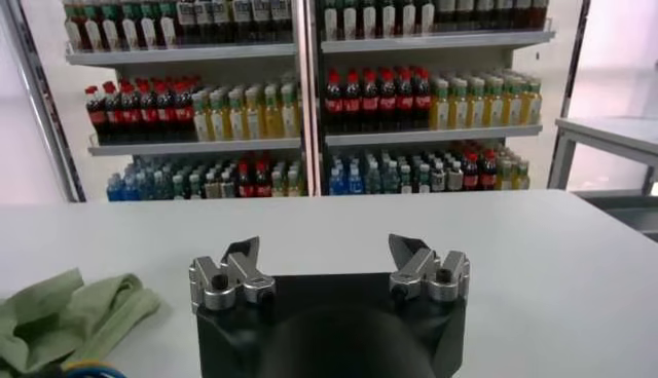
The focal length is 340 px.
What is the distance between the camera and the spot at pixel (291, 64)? About 1525 mm.
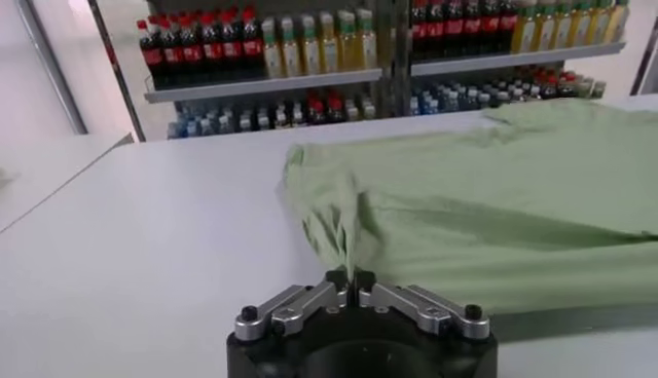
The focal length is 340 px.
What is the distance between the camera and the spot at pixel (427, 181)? About 369 mm.
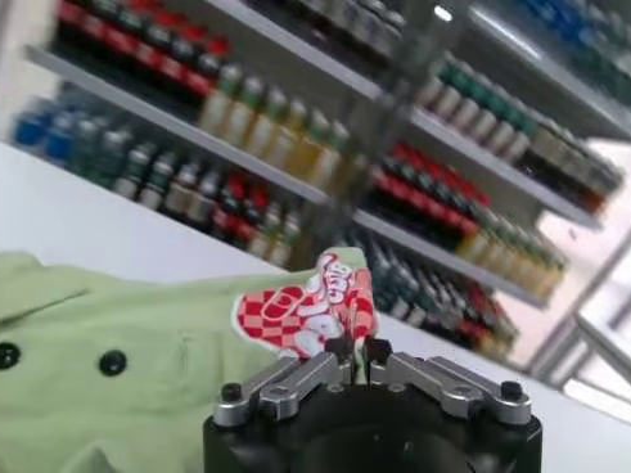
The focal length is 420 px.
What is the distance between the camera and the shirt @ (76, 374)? About 279 mm.
